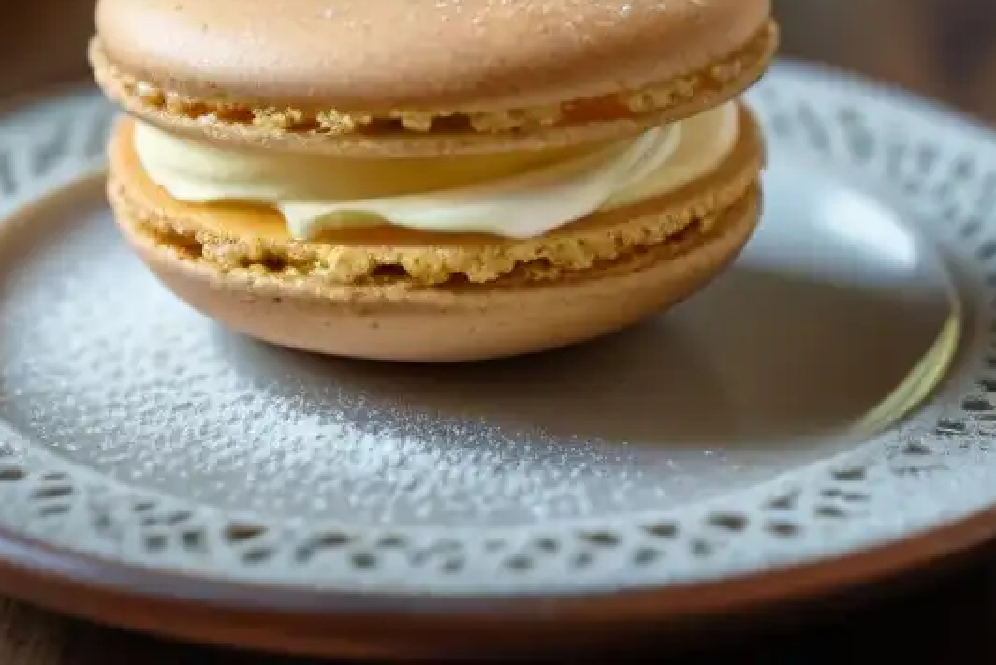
The depth of point (414, 272) is 8.9 in.
Seen from the camera, the cream filling at (444, 182) lies at a depth of 9.0 in.
Measured from the camera, the macaron at (435, 109) is 8.7 in away.
